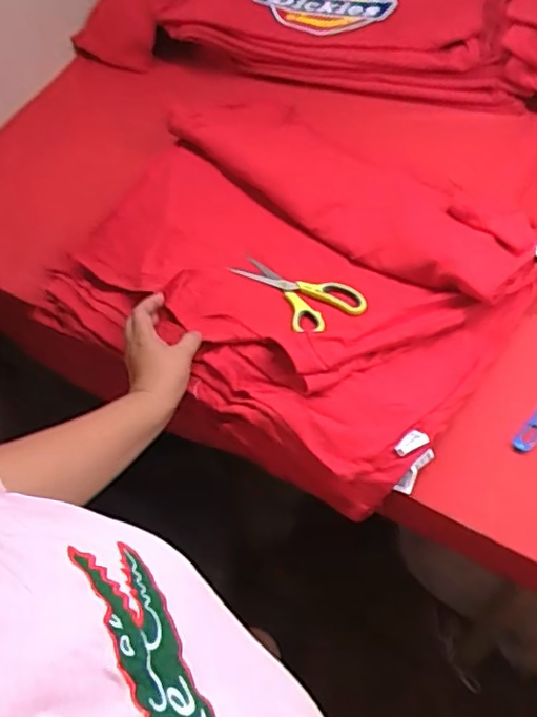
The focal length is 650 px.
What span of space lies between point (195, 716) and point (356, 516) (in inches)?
18.06

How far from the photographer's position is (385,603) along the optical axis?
57.36 inches

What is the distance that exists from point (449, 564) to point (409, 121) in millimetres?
742

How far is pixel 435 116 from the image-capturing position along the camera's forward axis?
103.8cm

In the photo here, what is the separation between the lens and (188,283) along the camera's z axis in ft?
2.728

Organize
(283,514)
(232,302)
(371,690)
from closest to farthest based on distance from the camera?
(232,302), (371,690), (283,514)

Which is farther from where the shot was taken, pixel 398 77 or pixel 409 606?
pixel 409 606

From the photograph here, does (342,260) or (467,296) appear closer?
(467,296)

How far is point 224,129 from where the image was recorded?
94.3 cm

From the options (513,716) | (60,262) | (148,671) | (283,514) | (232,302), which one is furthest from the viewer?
(283,514)

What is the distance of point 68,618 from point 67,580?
23 millimetres

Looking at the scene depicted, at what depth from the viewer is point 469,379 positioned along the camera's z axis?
74.4 cm

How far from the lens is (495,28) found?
970 mm

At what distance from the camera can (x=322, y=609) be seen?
1.511 metres

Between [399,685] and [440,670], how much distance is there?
0.318ft

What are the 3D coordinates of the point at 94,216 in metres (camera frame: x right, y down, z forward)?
(-0.253, -0.206, 0.946)

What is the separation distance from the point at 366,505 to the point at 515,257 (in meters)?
0.338

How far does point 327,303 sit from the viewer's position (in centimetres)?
82.7

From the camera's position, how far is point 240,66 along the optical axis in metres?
1.127

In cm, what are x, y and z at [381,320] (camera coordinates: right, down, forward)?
(13.3, -4.5, 76.1)

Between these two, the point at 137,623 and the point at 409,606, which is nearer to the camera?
the point at 137,623

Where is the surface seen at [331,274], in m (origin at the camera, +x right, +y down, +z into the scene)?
(0.082, -0.108, 0.844)

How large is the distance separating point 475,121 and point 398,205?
0.821ft
